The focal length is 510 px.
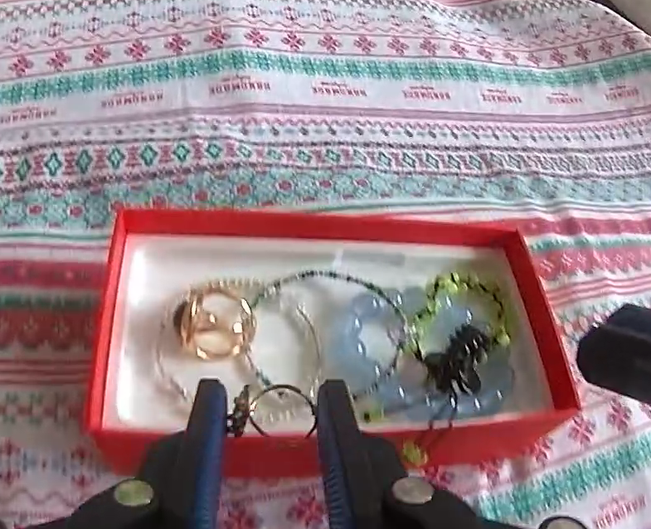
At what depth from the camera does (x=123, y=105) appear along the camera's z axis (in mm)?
297

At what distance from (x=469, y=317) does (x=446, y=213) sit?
0.090 metres

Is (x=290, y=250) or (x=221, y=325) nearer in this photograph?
(x=221, y=325)

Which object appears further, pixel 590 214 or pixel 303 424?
pixel 590 214

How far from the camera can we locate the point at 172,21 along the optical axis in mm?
333

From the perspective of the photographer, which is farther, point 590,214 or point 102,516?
point 590,214

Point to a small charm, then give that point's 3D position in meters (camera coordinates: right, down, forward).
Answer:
(279,405), at (-0.016, 0.050, 0.177)

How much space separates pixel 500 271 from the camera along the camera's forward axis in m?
0.229

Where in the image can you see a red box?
[541,325]

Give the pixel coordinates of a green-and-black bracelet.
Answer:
(465, 307)

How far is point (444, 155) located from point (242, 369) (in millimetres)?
222

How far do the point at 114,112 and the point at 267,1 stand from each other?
160 mm

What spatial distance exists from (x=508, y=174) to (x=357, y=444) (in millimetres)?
285

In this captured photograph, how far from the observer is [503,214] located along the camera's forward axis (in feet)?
0.981

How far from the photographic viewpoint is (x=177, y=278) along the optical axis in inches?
7.73

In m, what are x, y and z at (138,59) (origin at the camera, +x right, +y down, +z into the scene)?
(-0.127, -0.144, 0.318)

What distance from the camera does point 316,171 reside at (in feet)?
0.930

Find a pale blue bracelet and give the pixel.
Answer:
(364, 327)

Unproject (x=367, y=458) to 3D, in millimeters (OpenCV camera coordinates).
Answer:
(9, 36, 92)

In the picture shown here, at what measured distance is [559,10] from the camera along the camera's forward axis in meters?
0.422

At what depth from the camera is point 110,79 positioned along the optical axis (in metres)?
0.308
